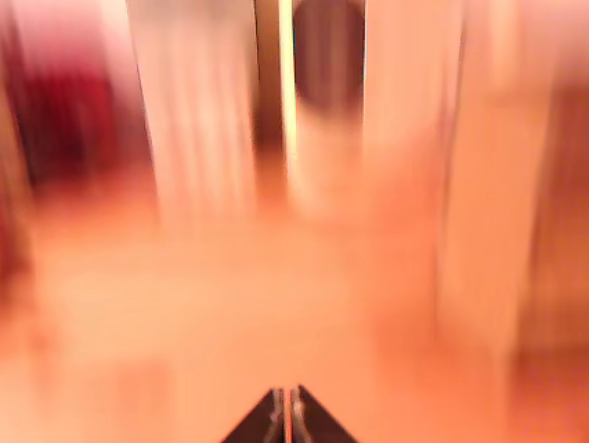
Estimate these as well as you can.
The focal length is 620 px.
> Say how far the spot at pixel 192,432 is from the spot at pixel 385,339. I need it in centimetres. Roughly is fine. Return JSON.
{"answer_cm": 11}
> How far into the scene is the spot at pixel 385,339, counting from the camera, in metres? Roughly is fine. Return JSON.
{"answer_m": 0.34}
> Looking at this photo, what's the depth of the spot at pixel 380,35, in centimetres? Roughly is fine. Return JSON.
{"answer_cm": 54}
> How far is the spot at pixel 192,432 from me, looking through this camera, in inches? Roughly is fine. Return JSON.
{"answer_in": 11}
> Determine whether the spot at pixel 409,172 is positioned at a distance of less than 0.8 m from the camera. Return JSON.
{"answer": true}
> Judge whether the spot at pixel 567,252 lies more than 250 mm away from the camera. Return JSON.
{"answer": true}
